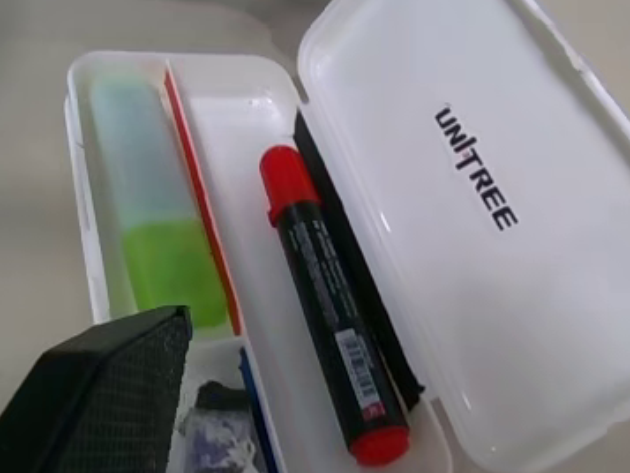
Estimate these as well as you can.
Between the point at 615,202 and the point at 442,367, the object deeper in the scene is the point at 442,367.
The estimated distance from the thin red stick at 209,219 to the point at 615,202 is one hundred thirty-seven millimetres.
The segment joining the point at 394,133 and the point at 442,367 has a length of ninety-one millimetres.
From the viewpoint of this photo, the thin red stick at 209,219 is two hundred fifty-three millimetres away.
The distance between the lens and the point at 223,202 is two hundred seventy-three millimetres.
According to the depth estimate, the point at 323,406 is two hundred seventeen millimetres from the camera.
